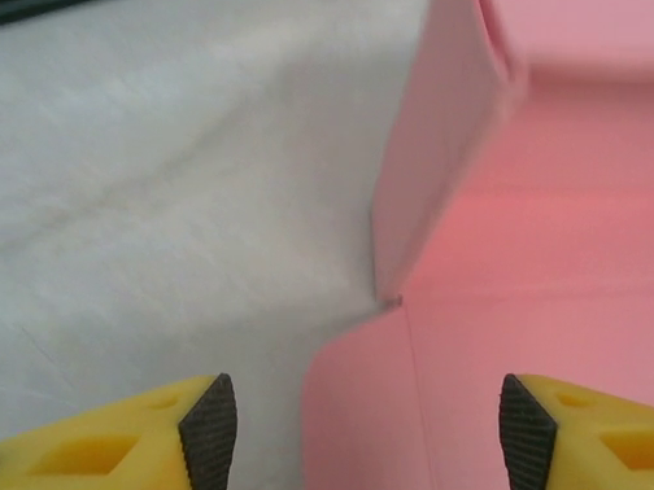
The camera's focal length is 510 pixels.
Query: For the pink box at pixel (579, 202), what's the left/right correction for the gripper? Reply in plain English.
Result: 8.1 cm to the right to line up with the pink box at pixel (579, 202).
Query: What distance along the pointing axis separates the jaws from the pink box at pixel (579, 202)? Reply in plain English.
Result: I'd say 10.4 cm.
